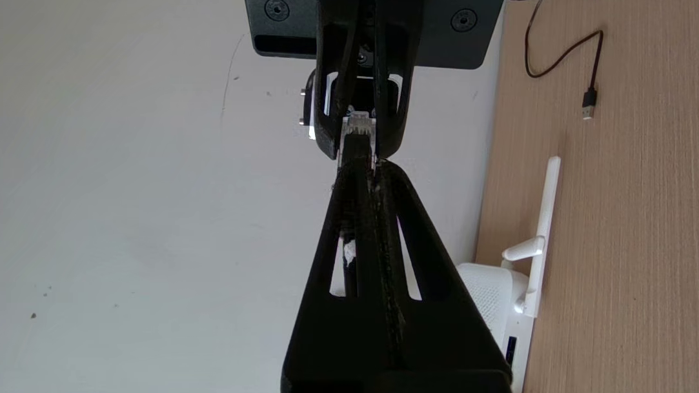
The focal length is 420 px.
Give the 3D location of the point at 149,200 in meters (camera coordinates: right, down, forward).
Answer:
(-0.245, 0.004, 0.503)

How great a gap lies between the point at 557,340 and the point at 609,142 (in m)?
0.202

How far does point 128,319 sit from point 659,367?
50.9 cm

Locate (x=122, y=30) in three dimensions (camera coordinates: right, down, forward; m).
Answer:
(-0.300, -0.220, 0.537)

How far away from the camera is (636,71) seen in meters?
0.409

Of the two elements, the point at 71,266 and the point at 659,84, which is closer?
the point at 659,84

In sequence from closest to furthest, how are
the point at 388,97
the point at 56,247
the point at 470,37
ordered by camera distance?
the point at 388,97
the point at 470,37
the point at 56,247

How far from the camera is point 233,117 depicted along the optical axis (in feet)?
1.807

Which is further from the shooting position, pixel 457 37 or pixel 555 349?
pixel 555 349

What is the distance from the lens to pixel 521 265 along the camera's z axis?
48.0 cm

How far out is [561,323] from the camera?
42.2 centimetres

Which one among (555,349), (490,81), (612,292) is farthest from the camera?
(490,81)

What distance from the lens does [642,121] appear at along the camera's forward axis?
1.277 ft

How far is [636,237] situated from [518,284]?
0.123m

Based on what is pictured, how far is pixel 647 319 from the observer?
34.3 centimetres

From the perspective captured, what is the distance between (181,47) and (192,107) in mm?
88

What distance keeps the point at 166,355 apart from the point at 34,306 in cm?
15.3

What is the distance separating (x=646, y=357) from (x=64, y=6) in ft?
2.412

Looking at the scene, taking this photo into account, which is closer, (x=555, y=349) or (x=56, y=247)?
(x=555, y=349)

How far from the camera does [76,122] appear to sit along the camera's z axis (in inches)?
19.66

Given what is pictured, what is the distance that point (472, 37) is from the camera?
178 mm

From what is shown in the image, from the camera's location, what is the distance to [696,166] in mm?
335

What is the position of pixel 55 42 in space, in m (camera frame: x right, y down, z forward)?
(-0.375, -0.195, 0.512)
